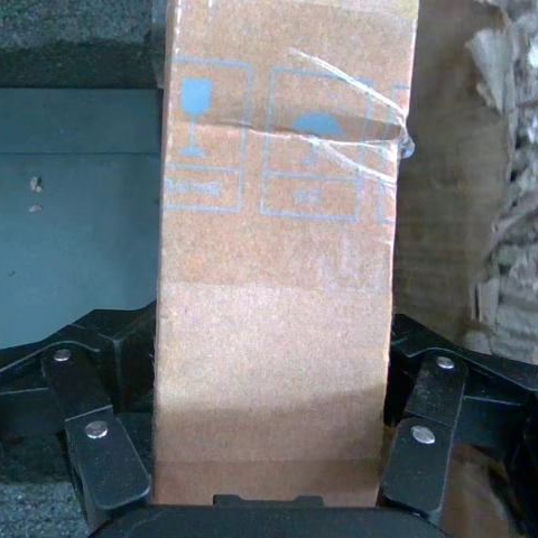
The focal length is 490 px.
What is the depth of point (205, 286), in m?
0.107
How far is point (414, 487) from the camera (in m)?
0.077
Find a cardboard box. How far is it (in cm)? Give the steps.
Location: (280, 248)
Edges: (160, 247), (392, 255)
Apparent size = √((392 − 160)² + (255 − 247)²) = 232 px
Physical size ≈ 5.2 cm
Distance = focal length × physical size ÷ apparent size = 490 × 5.2 ÷ 232 = 11.0 cm
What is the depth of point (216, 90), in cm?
10.3
